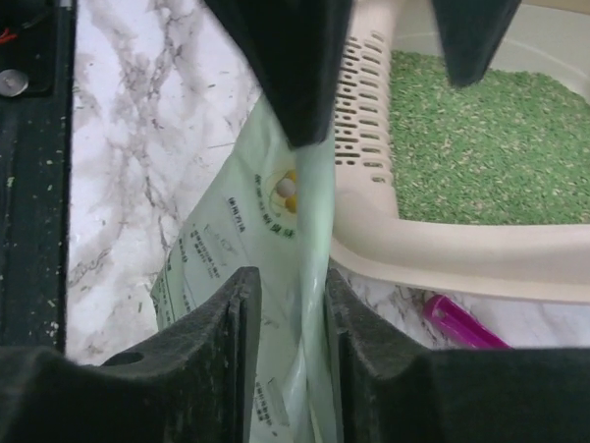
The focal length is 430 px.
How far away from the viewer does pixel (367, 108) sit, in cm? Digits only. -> 33.4
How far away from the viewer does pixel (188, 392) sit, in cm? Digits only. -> 6.2
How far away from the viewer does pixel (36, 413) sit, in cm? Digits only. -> 3.4
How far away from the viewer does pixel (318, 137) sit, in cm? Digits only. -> 11.4
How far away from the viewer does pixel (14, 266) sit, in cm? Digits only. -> 35.5
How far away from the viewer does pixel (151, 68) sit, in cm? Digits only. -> 43.1
